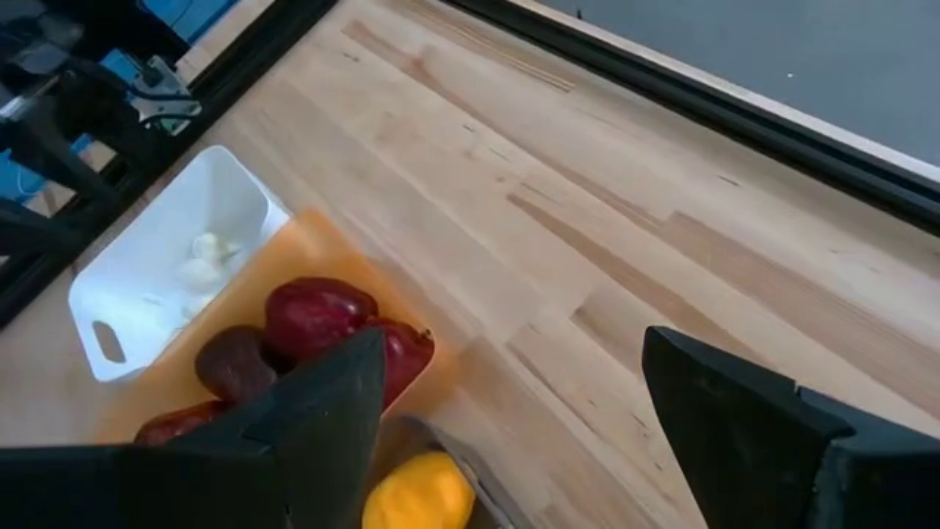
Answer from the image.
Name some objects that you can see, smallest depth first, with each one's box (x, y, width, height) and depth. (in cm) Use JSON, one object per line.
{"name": "yellow bell pepper", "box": [363, 451, 113, 78], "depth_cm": 27.6}
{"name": "orange tray", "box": [94, 212, 361, 230], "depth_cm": 40.2}
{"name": "white plastic tray", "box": [69, 145, 220, 237], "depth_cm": 46.5}
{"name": "white garlic", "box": [191, 232, 35, 30], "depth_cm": 47.0}
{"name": "white garlic", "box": [182, 294, 32, 25], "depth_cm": 47.5}
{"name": "white garlic", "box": [178, 259, 48, 33], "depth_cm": 48.6}

